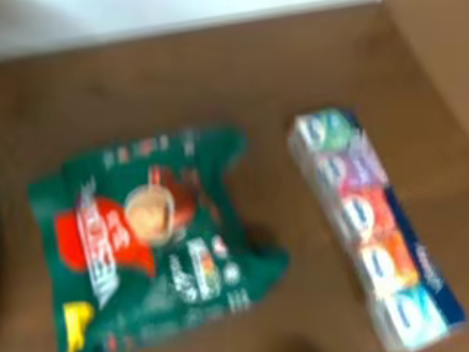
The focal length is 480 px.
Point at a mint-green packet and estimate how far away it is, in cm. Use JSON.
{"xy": [157, 266], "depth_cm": 41.5}
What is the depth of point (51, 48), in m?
0.625
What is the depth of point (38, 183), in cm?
50.3
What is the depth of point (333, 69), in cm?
66.5
